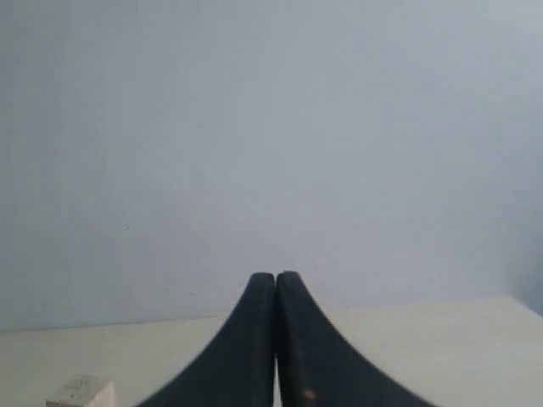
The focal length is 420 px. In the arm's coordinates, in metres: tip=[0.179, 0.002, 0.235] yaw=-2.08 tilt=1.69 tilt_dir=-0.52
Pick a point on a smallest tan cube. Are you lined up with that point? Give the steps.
Smallest tan cube: pixel (86, 390)
Spot straight below the gripper: below the picture
Offset right in the picture ~ -0.211 m
Offset up in the picture ~ 0.290 m
Picture right, in the arm's axes = (cos(yaw), sin(yaw)) = (cos(-2.08), sin(-2.08)) = (-0.487, -0.873)
Picture up, in the arm's axes = (-sin(yaw), cos(yaw)) = (0.873, -0.487)
Move = offset right * picture right + offset up * picture up = -0.211 * (-0.487, -0.873) + 0.290 * (0.873, -0.487) = (0.356, 0.043) m
Goal = tip + move = (0.179, 0.002) + (0.356, 0.043) = (0.535, 0.045) m
Length of the move = sqrt(0.356**2 + 0.043**2) = 0.359 m
Lined up (within 0.02 m)? 0.359 >= 0.02, so no
